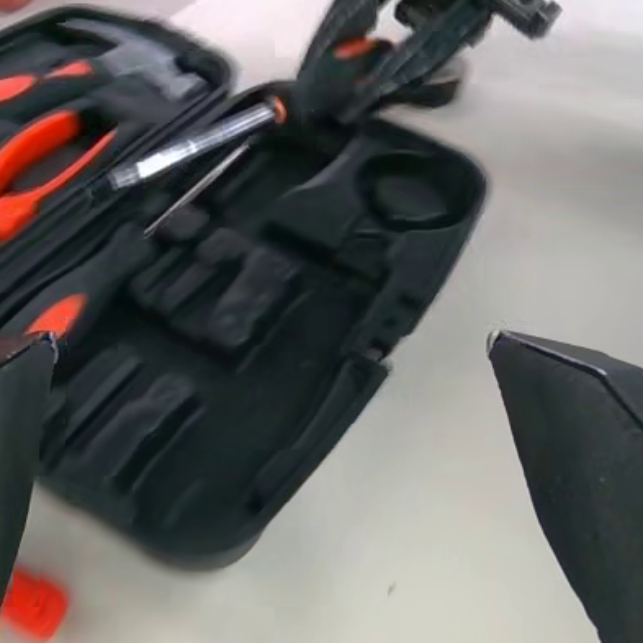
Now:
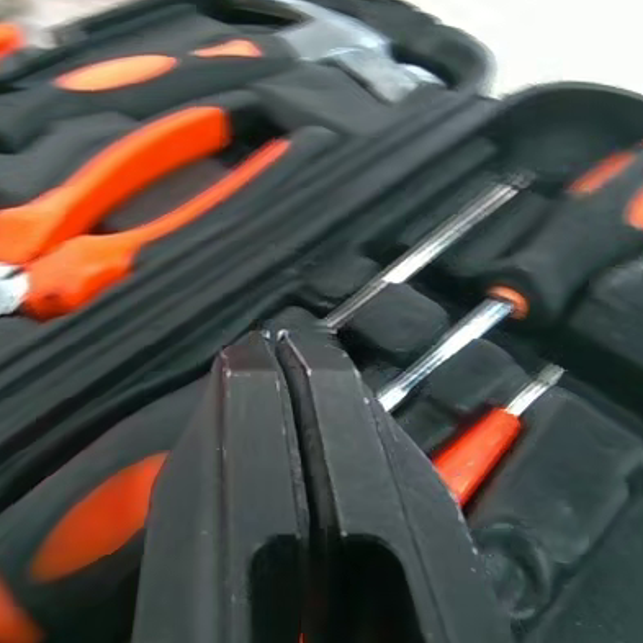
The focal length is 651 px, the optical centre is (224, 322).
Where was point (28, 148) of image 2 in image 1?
out of view
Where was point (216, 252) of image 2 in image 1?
[82, 199]
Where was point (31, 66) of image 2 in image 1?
out of view
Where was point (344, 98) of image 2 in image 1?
[146, 99]
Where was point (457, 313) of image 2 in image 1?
[216, 219]
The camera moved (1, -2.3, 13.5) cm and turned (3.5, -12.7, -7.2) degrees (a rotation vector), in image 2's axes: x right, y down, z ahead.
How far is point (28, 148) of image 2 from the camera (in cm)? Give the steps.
In image 1: out of view, so can't triangulate
Estimated depth ≈ 19.7 cm
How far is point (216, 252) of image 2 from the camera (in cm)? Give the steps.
In image 1: (82, 199)
Lens distortion: small
With the camera's turn undone = (82, 199) rotated by (-3.5, 12.7, 7.2) degrees = (242, 235)
Parallax in x = 242 - 216 = 26 px
Pixels from centre = 242 - 224 = 18 px
Depth = (focal length · move right - pixels from centre · move ahead) / parallax = (651 · 1 - 18 · 13.5) / 26 = (651 - 243) / 26 = 408 / 26 = 15.7 cm
